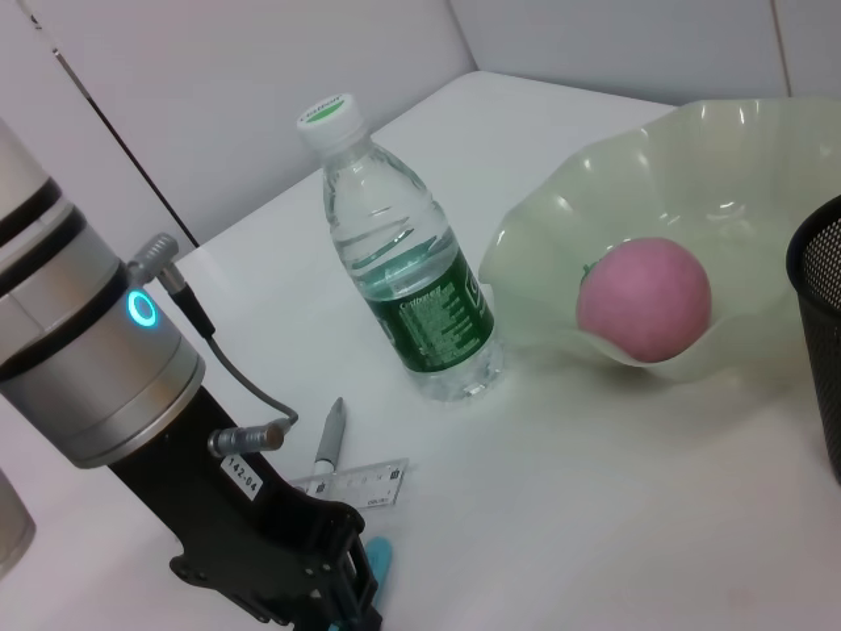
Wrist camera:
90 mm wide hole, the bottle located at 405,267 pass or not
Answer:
yes
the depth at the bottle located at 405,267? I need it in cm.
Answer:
That's 40.4 cm.
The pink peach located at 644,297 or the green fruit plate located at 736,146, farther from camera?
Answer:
The green fruit plate is further.
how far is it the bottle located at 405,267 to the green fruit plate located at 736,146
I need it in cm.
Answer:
Roughly 21.2 cm in a straight line.
